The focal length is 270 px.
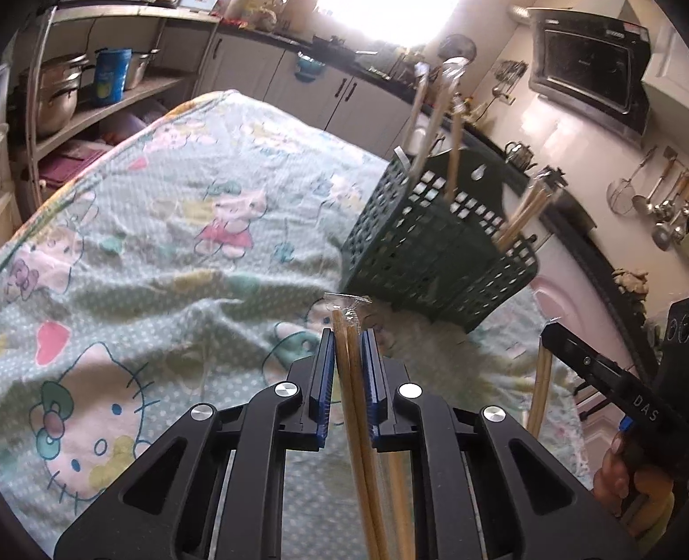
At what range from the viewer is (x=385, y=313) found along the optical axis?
0.833 feet

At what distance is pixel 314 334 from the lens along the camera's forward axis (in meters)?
0.202

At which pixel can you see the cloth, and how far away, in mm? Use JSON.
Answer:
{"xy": [169, 238], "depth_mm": 191}

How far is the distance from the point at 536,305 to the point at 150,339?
64.2 centimetres

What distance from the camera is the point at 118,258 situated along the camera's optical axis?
0.153 metres

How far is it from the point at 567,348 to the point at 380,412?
5.78 inches

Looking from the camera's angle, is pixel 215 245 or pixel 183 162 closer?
pixel 215 245

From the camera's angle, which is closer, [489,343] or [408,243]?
[408,243]

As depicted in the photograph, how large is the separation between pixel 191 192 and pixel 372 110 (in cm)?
147.7

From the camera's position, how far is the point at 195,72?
3.346ft

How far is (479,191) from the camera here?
0.828 feet

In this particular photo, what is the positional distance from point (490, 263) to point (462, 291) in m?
0.043

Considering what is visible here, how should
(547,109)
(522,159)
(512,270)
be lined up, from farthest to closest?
(547,109)
(522,159)
(512,270)

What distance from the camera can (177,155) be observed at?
0.860ft

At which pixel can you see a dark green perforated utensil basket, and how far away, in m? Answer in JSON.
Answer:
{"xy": [440, 252], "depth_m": 0.222}

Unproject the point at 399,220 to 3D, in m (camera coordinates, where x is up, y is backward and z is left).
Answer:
(0.045, -0.204, -0.042)

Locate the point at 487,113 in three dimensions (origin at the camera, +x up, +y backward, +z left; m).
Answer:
(1.204, -1.516, -1.043)

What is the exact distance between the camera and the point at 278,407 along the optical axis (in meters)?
0.072

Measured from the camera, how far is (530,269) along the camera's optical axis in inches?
9.32
